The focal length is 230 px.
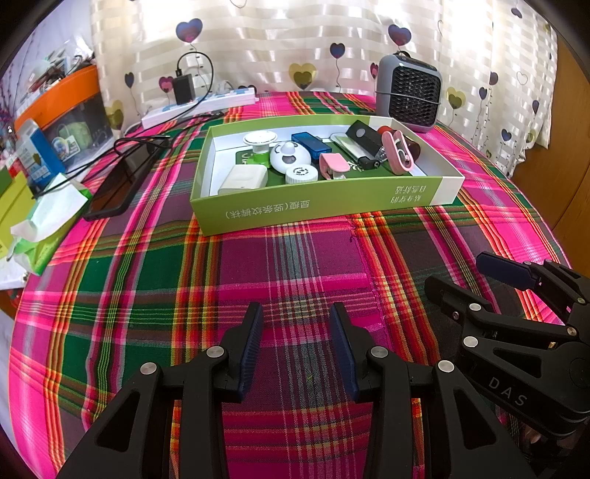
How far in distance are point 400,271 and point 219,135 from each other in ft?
0.77

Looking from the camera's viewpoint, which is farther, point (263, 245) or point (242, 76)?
point (242, 76)

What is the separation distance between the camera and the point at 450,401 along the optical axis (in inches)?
1.79

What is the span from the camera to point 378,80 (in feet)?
0.87

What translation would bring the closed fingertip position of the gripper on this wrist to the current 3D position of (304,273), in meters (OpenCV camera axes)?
(0.006, -0.020, 0.013)

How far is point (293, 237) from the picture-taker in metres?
0.16

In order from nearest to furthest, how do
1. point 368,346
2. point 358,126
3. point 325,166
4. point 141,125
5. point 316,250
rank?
point 368,346 → point 316,250 → point 325,166 → point 358,126 → point 141,125

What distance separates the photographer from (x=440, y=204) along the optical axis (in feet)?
0.62

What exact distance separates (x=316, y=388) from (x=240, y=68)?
591mm

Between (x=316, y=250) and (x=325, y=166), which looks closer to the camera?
(x=316, y=250)

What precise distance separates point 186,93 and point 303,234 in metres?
0.43

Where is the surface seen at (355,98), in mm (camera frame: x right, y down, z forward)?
(148, -368, 446)

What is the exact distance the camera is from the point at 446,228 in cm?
17.0

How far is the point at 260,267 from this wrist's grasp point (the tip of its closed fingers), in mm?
35

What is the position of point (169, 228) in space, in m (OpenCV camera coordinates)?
(-0.104, -0.018, 0.168)

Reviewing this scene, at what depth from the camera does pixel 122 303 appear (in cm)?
12.6

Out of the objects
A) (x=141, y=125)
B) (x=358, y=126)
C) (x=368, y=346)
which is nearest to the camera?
(x=368, y=346)

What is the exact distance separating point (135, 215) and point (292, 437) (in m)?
0.22

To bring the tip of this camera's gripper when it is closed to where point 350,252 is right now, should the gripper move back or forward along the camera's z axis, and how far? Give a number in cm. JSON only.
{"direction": "forward", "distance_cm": 2.3}

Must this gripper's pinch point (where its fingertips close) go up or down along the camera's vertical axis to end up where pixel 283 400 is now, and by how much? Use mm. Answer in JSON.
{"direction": "down", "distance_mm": 40}

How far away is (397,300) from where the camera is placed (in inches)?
5.14

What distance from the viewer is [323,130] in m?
0.25

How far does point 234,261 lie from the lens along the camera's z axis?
149 millimetres

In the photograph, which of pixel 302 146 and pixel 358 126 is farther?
pixel 358 126

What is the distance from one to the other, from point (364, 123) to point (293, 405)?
28.7 cm

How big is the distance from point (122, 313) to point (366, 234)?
0.615 ft

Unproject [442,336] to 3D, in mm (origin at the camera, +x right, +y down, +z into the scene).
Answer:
(93, 54, 113)
